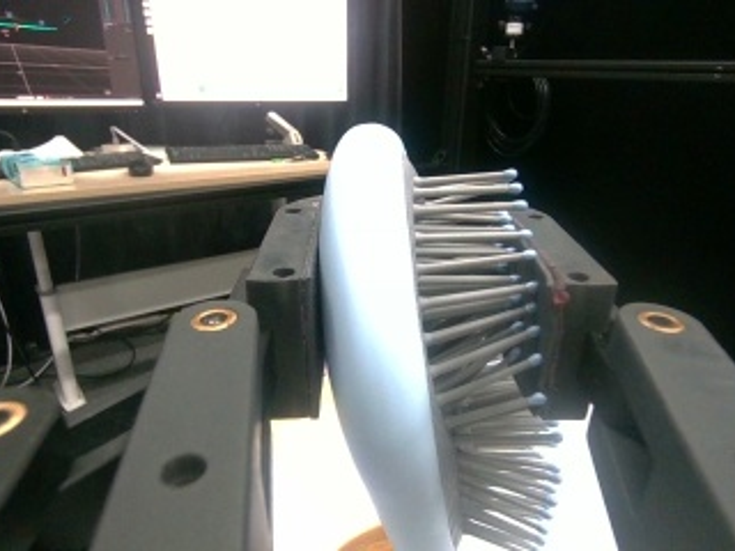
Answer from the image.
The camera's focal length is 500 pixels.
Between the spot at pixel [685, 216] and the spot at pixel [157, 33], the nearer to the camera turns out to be the spot at pixel [685, 216].
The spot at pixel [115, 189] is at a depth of 1.07 m.
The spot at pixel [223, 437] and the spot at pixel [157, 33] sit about 1.62 m from each other.
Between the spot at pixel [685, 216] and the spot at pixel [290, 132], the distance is 1.26 m.
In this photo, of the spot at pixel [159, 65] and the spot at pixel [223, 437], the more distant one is the spot at pixel [159, 65].
